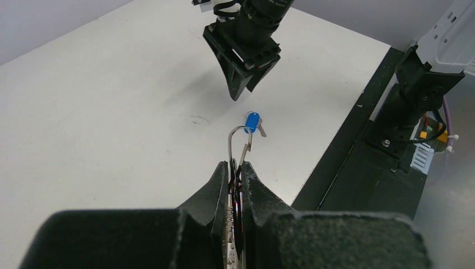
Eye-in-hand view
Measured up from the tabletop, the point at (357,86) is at 0.0 cm.
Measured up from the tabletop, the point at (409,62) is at 12.3 cm.
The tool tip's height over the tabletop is 24.7 cm.
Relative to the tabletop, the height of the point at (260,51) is 15.1 cm.
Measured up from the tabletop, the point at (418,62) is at 13.6 cm.
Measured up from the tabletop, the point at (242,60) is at 14.2 cm.
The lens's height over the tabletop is 38.2 cm.
